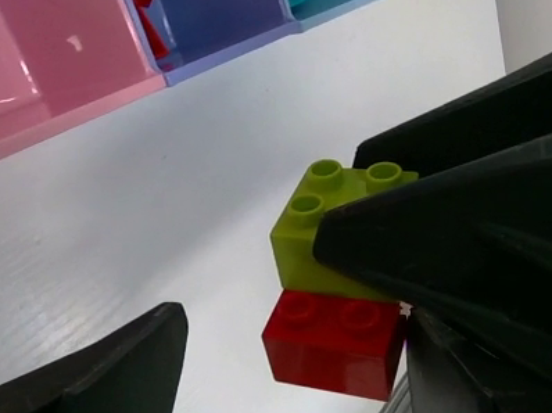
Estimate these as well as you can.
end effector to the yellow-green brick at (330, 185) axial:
2.2 cm.
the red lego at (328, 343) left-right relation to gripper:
Right.
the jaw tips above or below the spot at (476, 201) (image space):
Below.
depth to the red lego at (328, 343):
13.0 cm.
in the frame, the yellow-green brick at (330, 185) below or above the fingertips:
Above.
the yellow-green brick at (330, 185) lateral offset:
Right 1.1 cm.
